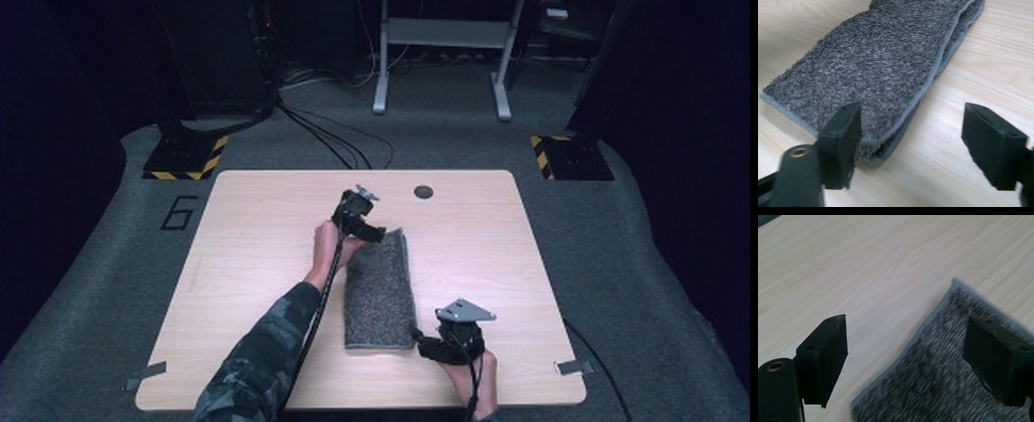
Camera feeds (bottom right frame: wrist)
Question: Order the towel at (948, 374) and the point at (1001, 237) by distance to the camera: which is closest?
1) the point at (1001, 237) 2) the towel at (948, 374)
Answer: 2) the towel at (948, 374)

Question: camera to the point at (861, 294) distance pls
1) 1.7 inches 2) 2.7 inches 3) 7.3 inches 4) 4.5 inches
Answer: 3) 7.3 inches

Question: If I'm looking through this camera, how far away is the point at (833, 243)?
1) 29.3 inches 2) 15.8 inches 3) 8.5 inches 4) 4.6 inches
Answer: 3) 8.5 inches

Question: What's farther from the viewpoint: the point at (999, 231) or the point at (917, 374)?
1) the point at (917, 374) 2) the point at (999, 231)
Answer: 2) the point at (999, 231)

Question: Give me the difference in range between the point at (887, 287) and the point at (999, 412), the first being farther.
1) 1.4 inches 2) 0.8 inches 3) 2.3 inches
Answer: 3) 2.3 inches

